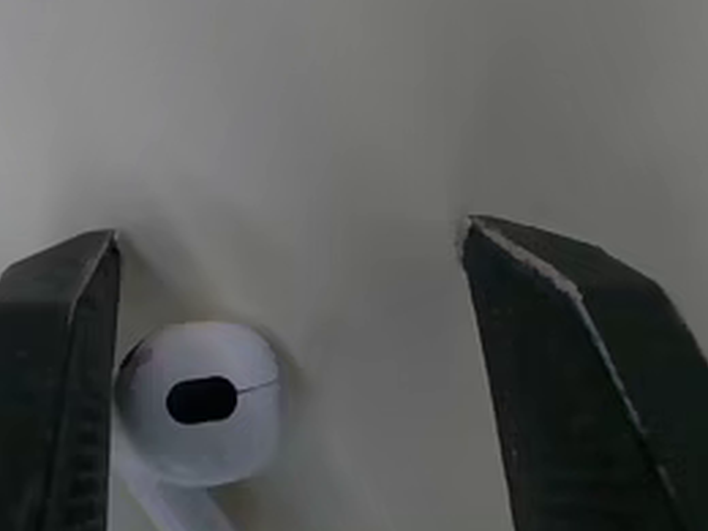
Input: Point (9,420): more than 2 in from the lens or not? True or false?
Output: True
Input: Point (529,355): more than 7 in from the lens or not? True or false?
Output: False
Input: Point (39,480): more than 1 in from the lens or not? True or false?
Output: True
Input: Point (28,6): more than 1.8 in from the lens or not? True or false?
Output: True
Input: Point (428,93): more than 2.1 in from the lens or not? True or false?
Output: True
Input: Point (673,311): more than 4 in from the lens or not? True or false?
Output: False
